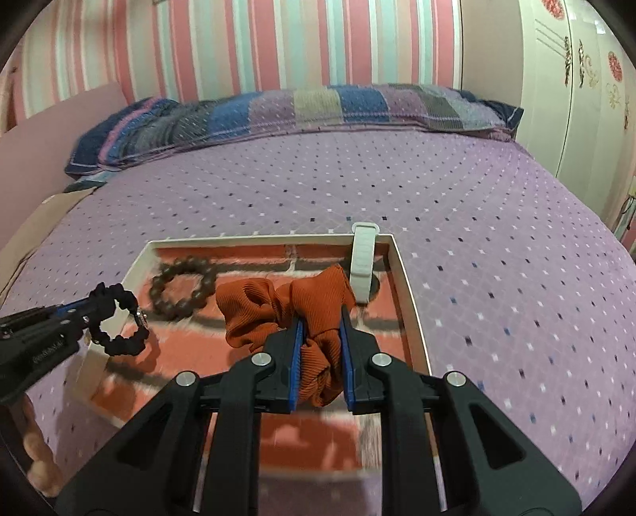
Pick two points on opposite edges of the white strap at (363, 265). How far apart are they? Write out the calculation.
Real size ≈ 8.5 cm
Edge pixels: (362, 305), (365, 222)
Size in the image = √((365 - 362)² + (305 - 222)²) = 83 px
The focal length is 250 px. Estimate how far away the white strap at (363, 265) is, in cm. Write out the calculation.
Depth = focal length × real size / size in the image = 250 × 8.5 / 83 = 25.6 cm
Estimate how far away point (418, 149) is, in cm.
60.6
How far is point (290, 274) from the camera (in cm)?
28.2
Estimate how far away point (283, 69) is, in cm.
111.9
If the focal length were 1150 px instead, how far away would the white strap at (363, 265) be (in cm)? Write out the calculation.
Depth = focal length × real size / size in the image = 1150 × 8.5 / 83 = 117.8 cm
